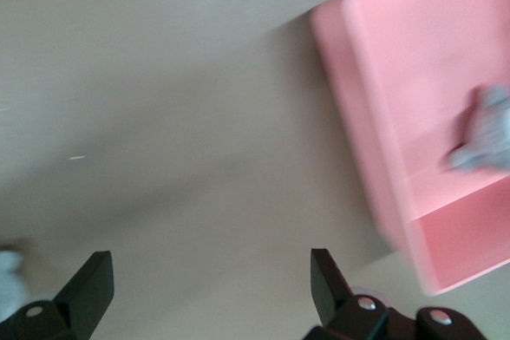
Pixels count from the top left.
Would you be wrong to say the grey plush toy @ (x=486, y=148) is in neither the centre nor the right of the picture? Yes
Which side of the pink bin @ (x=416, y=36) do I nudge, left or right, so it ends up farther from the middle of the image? Left
